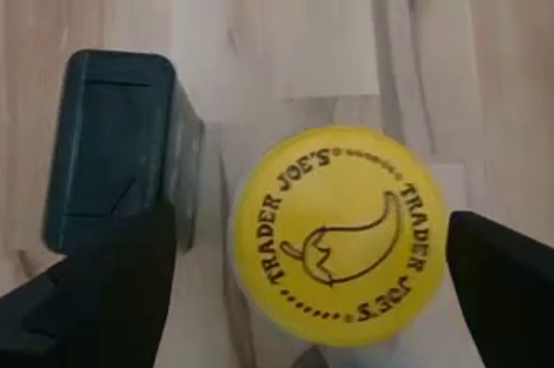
Query: How far away along the pointing direction is the black square tin seen at column 115, row 144 from the gripper fingertips? I need it in centimeters. Return JSON.
Result: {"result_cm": 4.2}
Query: How far away along the pointing direction is the yellow-lidded jar seen at column 341, row 232 from the gripper fingertips? I need it in centimeters. Return JSON.
Result: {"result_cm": 0.7}
Query: Does reaching the black square tin seen at column 115, row 144 mean moving the hand left or right? Return JSON.
Result: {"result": "left"}
Query: in gripper frame, up/down to the yellow-lidded jar seen at column 341, row 232? I need it in centimeters. Return JSON. Positive means up.
Result: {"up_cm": -0.4}
